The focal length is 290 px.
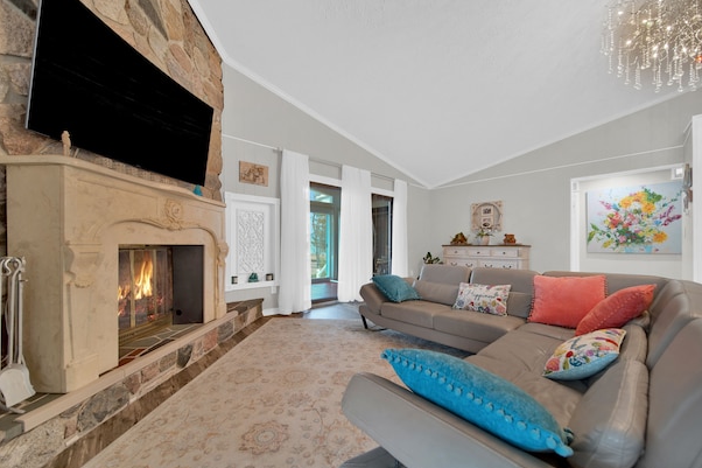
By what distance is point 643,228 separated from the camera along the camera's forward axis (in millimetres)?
4415

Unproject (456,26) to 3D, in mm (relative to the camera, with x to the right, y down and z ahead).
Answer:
(1031, -2018, 2811)

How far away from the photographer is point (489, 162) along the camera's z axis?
569cm

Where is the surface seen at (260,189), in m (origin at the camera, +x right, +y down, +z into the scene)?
(-1.25, -0.62, 4.05)

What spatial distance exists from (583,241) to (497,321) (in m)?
3.81

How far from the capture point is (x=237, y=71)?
3.79m

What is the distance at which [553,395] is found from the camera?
1.27 meters

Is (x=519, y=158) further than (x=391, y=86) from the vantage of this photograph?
Yes

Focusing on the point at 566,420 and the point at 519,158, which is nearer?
the point at 566,420

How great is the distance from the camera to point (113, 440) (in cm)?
156

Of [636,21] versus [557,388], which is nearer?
[557,388]

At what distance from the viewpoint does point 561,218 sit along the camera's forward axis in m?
4.87

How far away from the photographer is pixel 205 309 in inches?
108

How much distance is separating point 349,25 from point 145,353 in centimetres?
337

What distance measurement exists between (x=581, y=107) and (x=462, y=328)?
3.94m

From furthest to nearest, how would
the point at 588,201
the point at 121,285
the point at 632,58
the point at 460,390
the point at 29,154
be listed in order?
the point at 588,201
the point at 632,58
the point at 121,285
the point at 29,154
the point at 460,390

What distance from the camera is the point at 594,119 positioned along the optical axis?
4.46m

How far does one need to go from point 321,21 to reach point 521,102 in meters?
2.89

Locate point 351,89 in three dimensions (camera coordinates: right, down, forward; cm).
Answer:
(1, -194, 390)

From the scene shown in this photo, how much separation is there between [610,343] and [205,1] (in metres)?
4.23

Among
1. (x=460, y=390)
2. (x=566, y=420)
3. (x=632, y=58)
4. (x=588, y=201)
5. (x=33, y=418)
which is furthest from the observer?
(x=588, y=201)

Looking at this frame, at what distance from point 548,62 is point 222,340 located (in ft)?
15.4

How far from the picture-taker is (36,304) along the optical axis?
59.9 inches
